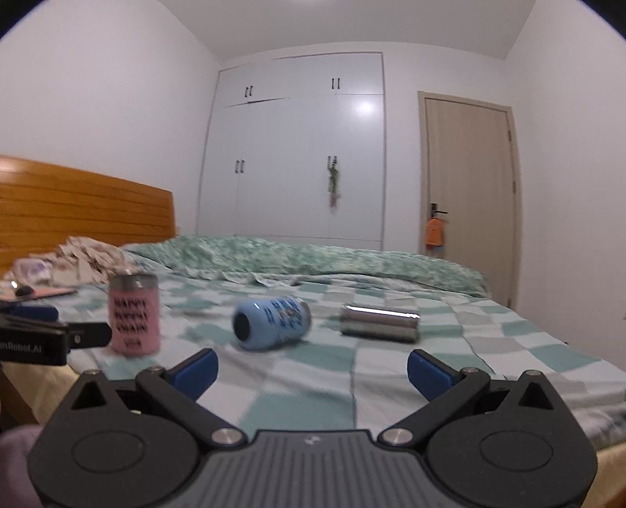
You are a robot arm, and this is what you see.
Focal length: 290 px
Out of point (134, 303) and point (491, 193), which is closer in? point (134, 303)
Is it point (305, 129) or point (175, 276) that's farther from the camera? point (305, 129)
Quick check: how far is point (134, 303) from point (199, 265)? 1.02 m
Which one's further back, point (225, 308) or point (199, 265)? point (199, 265)
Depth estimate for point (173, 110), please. 2.00 m
